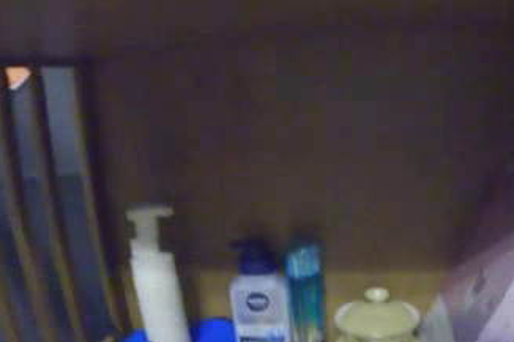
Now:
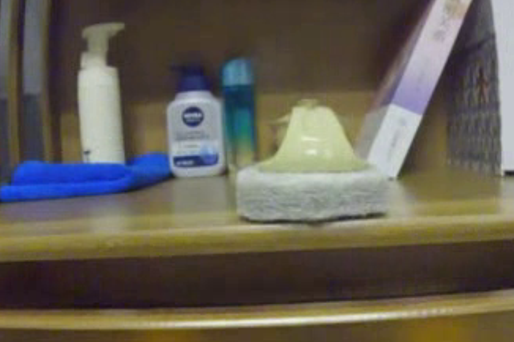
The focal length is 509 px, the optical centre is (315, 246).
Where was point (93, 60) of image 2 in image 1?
[145, 249]
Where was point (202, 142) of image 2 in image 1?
[268, 326]
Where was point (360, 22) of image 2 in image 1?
[444, 189]
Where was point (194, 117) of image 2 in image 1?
[259, 302]
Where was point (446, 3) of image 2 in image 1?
out of view
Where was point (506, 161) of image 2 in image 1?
out of view
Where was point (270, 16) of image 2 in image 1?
[339, 179]
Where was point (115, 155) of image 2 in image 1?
out of view
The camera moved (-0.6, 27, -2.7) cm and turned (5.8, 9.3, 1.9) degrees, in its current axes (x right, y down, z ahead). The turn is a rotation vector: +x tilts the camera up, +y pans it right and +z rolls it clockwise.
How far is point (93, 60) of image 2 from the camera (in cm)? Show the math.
Same point in image 1: (145, 249)
Lens distortion: too large to triangulate
Depth by eye ~ 45.1 cm
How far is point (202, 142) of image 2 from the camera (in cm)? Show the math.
Same point in image 1: (268, 326)
Lens distortion: too large to triangulate
Depth by eye ~ 52.0 cm
